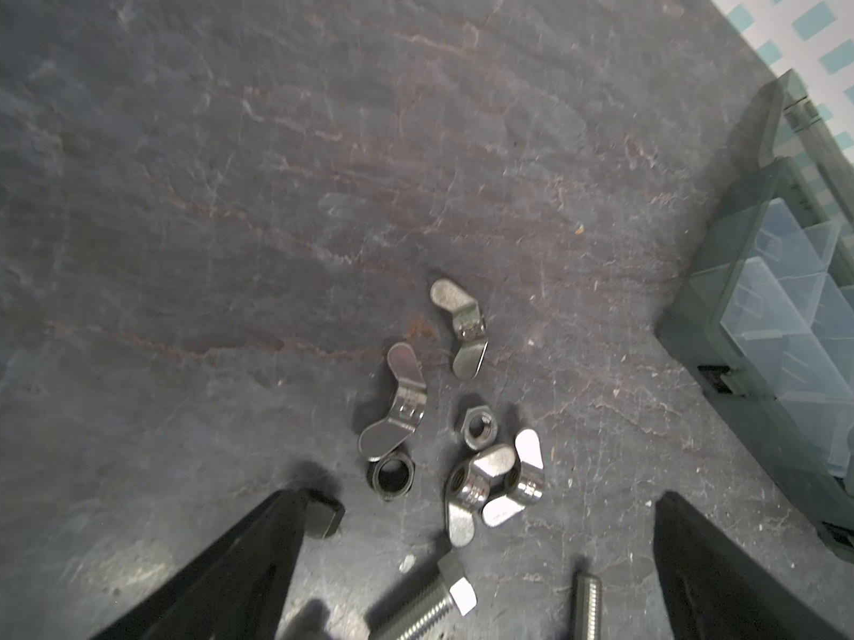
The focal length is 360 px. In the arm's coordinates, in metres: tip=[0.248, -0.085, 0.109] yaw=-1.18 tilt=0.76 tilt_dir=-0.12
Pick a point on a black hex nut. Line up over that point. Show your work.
Black hex nut: pixel (392, 476)
Going straight down, the gripper lands at: (392, 454)
Error right in the picture ≈ 0.002 m
Error up in the picture ≈ -0.011 m
Picture right, in the arm's axes = (cos(yaw), sin(yaw)) = (cos(-1.18), sin(-1.18)) = (0.381, -0.925)
Picture up, in the arm's axes = (-sin(yaw), cos(yaw)) = (0.925, 0.381)
Move = error right · picture right + error up · picture up = 0.002 · (0.381, -0.925) + (-0.011) · (0.925, 0.381) = (-0.009, -0.006) m
Goal = tip + move = (0.248, -0.085) + (-0.009, -0.006) = (0.239, -0.091) m
Length of the move = √((-0.009)² + (-0.006)²) = 0.011 m
Lined up to begin with (within 0.02 m)? 0.011 < 0.02, so yes
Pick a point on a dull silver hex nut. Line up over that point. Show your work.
Dull silver hex nut: pixel (475, 430)
Going straight down, the gripper lands at: (392, 454)
Error right in the picture ≈ 0.050 m
Error up in the picture ≈ 0.006 m
Picture right, in the arm's axes = (cos(yaw), sin(yaw)) = (cos(-1.18), sin(-1.18)) = (0.381, -0.925)
Picture up, in the arm's axes = (-sin(yaw), cos(yaw)) = (0.925, 0.381)
Move = error right · picture right + error up · picture up = 0.050 · (0.381, -0.925) + 0.006 · (0.925, 0.381) = (0.025, -0.044) m
Goal = tip + move = (0.248, -0.085) + (0.025, -0.044) = (0.273, -0.129) m
Length of the move = √(0.025² + (-0.044)²) = 0.051 m
Lined up to begin with (within 0.02 m)? 0.051 ≥ 0.02, so no
